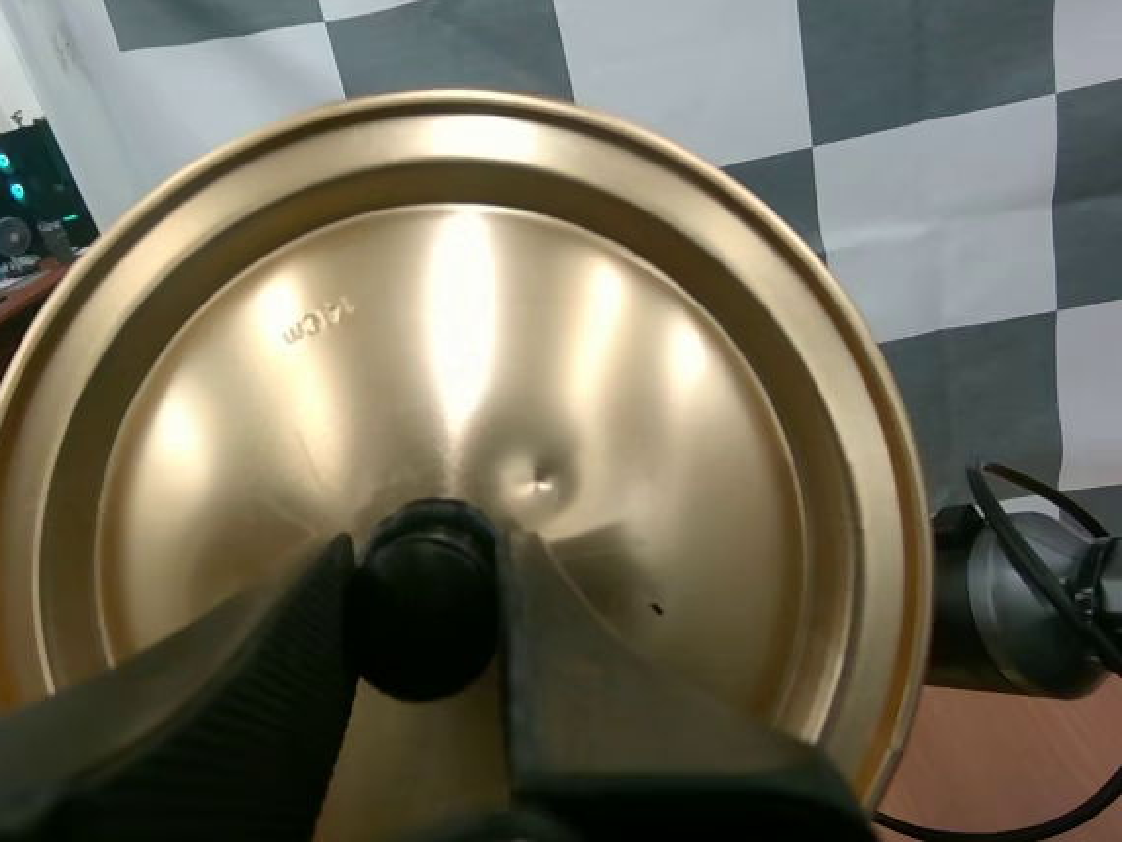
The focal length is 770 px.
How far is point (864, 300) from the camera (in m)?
0.57
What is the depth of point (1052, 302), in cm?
55.1
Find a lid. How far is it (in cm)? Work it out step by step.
Location: (506, 304)
Edges: (6, 379), (917, 472)
Size in the image = sqrt((917 - 6)^2 + (472 - 379)^2) = 916 px
Real size ≈ 17.2 cm
Distance from the camera = focal length * real size / size in the image = 770 * 17.2 / 916 = 14.5 cm
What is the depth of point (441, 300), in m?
0.15
